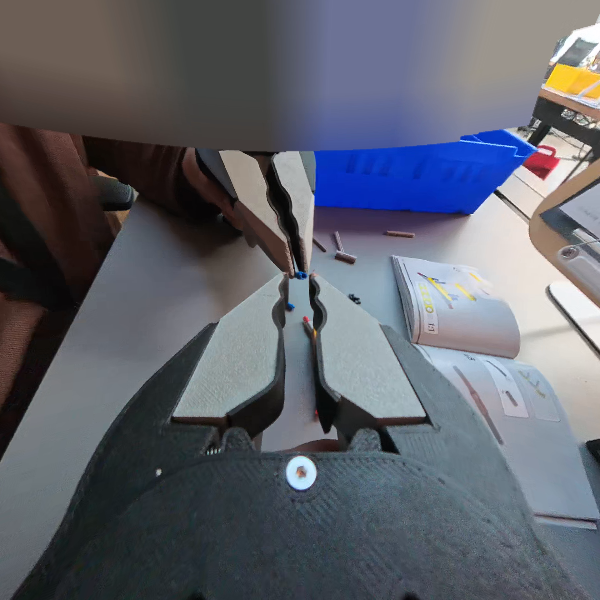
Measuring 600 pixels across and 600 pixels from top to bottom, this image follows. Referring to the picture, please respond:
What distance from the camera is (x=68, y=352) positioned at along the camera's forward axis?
18.4cm

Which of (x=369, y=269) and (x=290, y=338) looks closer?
(x=290, y=338)

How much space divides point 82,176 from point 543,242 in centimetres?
46.3

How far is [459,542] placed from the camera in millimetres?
41

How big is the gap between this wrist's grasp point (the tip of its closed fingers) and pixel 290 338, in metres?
0.08

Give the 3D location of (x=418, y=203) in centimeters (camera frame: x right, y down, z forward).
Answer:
(17.4, -14.2, 37.1)

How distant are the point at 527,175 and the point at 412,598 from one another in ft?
2.52

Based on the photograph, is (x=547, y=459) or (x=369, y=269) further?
(x=369, y=269)

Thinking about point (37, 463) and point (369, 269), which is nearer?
point (37, 463)

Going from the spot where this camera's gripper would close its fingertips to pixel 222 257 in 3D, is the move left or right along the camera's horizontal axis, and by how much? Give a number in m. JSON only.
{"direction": "left", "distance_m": 0.083}

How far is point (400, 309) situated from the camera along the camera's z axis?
0.26 meters

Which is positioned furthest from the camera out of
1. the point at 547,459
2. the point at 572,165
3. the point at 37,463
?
the point at 572,165

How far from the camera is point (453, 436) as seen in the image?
6.0cm

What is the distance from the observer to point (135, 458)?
0.182 ft

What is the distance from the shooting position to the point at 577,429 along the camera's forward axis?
0.664 feet

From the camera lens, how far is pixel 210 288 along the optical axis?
0.24m

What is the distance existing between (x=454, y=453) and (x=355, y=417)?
2.3cm

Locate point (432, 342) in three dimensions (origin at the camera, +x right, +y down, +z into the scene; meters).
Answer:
(0.121, 0.039, 0.231)

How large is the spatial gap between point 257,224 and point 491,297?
0.805 ft

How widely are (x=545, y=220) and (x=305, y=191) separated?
0.852ft

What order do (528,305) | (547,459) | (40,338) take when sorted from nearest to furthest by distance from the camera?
(547,459), (40,338), (528,305)

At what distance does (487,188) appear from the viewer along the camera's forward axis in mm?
361

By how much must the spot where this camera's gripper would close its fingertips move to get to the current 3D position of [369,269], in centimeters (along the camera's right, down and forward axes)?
(8.0, -2.0, 13.5)

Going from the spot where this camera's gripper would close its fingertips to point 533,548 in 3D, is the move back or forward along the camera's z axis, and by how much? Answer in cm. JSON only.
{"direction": "back", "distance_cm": 10.9}

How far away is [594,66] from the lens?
9.790ft

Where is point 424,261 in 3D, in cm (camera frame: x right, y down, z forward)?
(14.6, -4.5, 29.7)

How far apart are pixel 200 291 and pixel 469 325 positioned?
25.2cm
